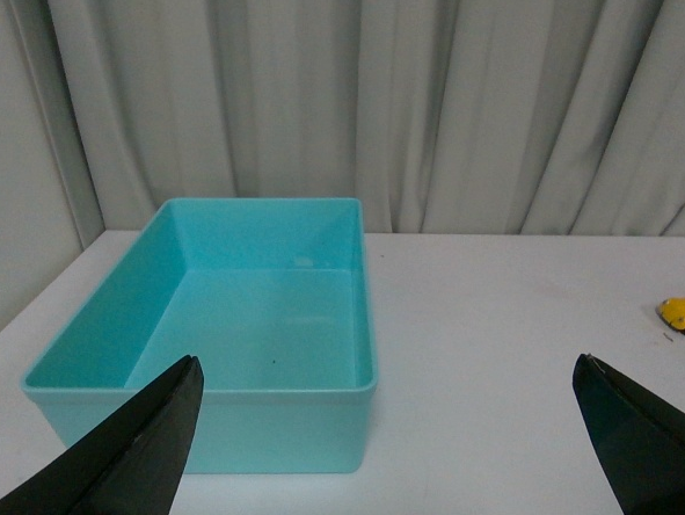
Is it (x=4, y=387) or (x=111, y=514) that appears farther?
(x=4, y=387)

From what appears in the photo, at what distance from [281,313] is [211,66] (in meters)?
0.305

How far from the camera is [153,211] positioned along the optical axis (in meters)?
0.657

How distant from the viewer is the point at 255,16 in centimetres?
53.1

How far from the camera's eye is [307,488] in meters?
0.345

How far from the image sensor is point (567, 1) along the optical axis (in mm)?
537

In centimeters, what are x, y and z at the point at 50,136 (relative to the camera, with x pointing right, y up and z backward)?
(-36.4, 15.1, -57.0)

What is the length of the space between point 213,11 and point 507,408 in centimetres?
53.0

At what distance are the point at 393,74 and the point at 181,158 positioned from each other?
0.955 feet

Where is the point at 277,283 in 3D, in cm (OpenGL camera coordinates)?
(-8.1, -3.2, -57.5)

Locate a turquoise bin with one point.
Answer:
(202, 422)

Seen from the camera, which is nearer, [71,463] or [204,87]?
[71,463]

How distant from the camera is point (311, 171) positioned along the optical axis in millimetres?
625

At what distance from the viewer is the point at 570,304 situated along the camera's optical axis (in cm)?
56.4

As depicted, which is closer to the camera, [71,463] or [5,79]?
[71,463]

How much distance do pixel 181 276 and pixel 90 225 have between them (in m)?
0.191

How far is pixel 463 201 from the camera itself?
0.649 m

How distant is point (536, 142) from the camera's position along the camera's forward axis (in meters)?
0.624
